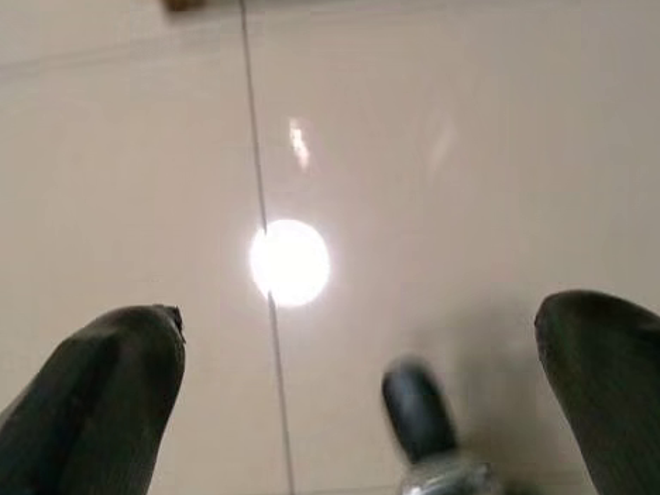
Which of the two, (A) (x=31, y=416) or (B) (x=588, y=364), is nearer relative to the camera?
(A) (x=31, y=416)

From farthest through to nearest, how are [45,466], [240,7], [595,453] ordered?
[240,7], [595,453], [45,466]

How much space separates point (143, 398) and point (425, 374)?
1.770 feet

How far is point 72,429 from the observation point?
63 mm

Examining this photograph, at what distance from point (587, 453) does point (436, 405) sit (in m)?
0.510

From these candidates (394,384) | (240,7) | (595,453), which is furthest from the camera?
(240,7)

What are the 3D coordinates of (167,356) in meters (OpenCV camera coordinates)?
(-0.026, 0.018, 0.091)

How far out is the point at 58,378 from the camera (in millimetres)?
69

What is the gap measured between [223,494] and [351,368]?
0.733 feet

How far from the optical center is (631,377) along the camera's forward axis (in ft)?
0.247

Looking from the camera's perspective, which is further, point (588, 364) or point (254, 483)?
point (254, 483)

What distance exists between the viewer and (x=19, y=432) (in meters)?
0.061

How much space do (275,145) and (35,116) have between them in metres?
0.383

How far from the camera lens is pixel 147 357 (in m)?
0.083

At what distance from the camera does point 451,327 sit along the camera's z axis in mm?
684

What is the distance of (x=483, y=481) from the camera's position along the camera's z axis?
359 mm

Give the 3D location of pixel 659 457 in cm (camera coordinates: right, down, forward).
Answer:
(4.1, 2.6, 7.1)

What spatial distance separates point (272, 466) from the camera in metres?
0.691

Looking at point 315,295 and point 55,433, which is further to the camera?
point 315,295

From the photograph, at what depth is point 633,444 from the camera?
7.5 cm

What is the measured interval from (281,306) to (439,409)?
0.238 metres

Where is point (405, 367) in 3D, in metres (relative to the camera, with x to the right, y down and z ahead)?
(0.078, 0.125, 0.593)

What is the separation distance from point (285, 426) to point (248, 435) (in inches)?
1.87
